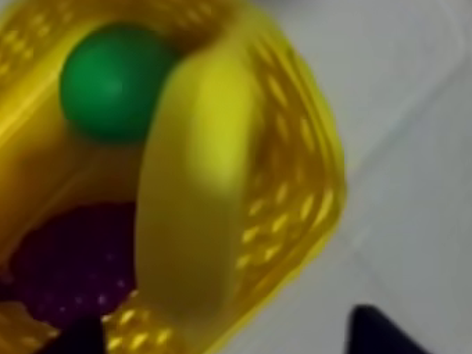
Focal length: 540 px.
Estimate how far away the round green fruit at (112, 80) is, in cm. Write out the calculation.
Physical size ≈ 5.9 cm
Edge pixels: (89, 136), (137, 25)
Size in the image = √((137 − 89)² + (136 − 25)²) = 121 px
Distance = focal length × physical size ÷ size in the image = 540 × 5.9 ÷ 121 = 26.3 cm
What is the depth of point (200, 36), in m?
0.25
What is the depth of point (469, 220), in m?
0.41
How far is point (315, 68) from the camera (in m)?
0.33
